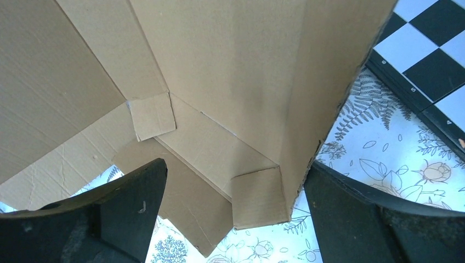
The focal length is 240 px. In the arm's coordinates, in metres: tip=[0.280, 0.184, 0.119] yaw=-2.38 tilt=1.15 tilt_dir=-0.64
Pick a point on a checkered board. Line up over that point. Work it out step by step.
Checkered board: at (415, 62)
Where the gripper would land: (272, 174)
Offset right in the picture ~ 0.136 m
Offset up in the picture ~ 0.092 m
Picture right, in the arm's axes = (cos(yaw), sin(yaw)) = (cos(-2.38), sin(-2.38)) = (-0.724, -0.690)
Picture up, in the arm's axes = (-sin(yaw), cos(yaw)) = (0.690, -0.724)
Move = offset right * picture right + offset up * picture up = 0.136 * (-0.724, -0.690) + 0.092 * (0.690, -0.724) = (-0.035, -0.160) m
New position = tip + move = (0.280, 0.184) + (-0.035, -0.160) = (0.245, 0.024) m
Distance to move = sqrt((-0.035)**2 + (-0.160)**2) = 0.164 m
Lined up before moving (within 0.02 m)? 0.164 >= 0.02, so no
